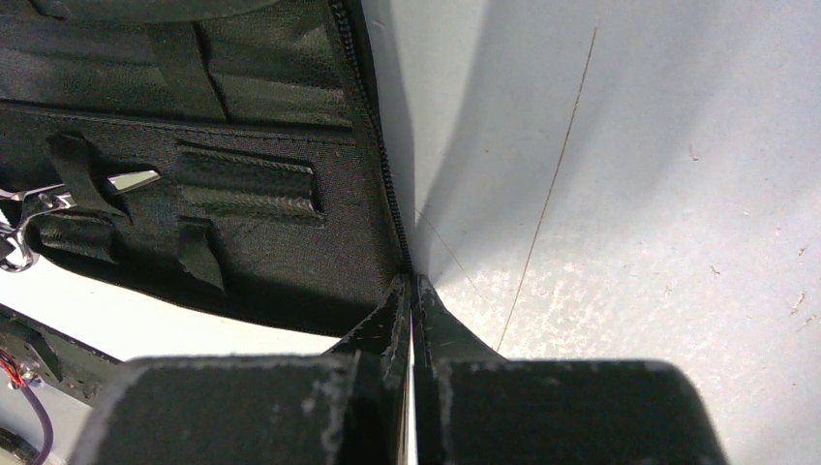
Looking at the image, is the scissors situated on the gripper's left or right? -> From the hand's current position, the scissors are to the left.
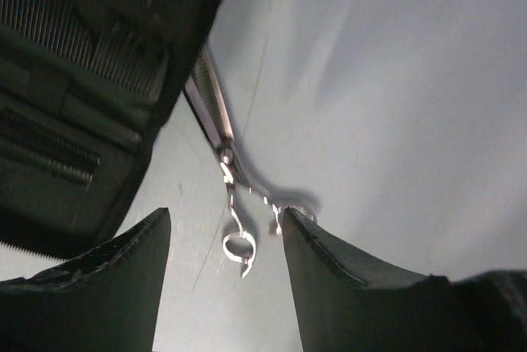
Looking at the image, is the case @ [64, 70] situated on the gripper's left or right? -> From the hand's current position, the case is to the left.
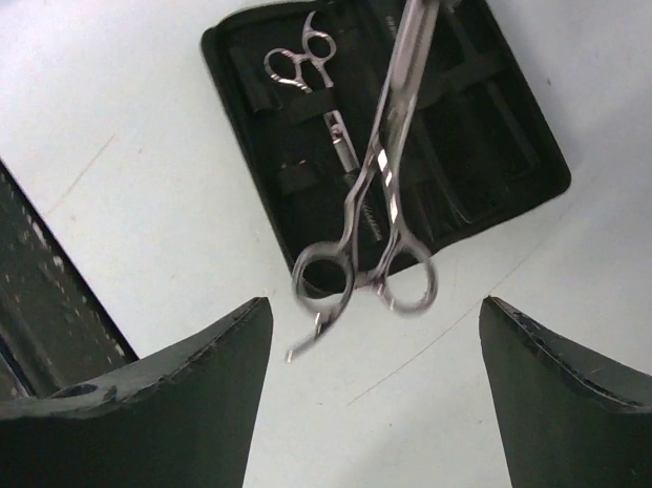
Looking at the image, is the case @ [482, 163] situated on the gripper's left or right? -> From the hand's current position, the case @ [482, 163] is to the right.
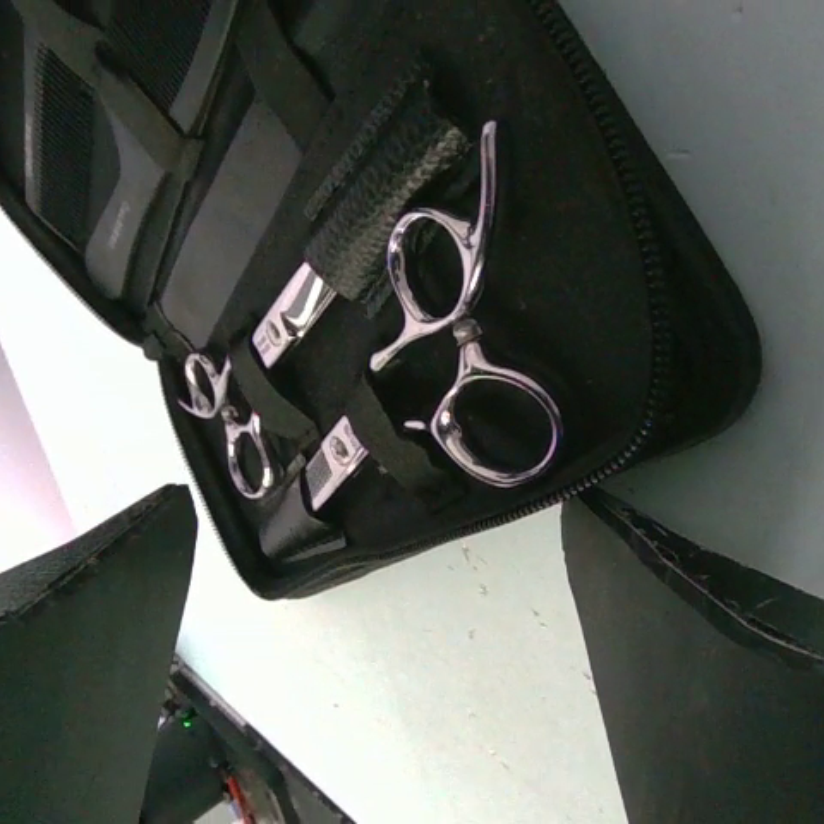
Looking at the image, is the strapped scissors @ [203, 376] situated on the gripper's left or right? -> From the hand's current position, the strapped scissors @ [203, 376] are to the left.
